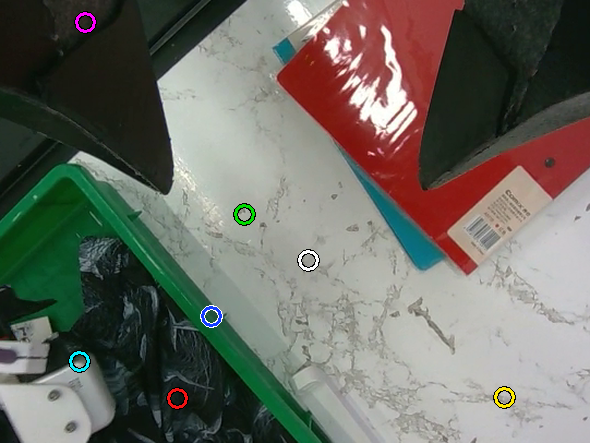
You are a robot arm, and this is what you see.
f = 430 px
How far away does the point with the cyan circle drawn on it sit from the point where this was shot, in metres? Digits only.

0.230

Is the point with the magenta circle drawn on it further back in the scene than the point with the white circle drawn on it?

no

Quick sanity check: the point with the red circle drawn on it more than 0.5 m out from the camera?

no

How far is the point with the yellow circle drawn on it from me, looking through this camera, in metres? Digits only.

0.398

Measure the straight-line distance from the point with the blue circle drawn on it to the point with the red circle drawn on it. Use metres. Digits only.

0.072

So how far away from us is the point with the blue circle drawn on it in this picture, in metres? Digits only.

0.365

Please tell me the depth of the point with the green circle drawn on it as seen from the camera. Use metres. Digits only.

0.399

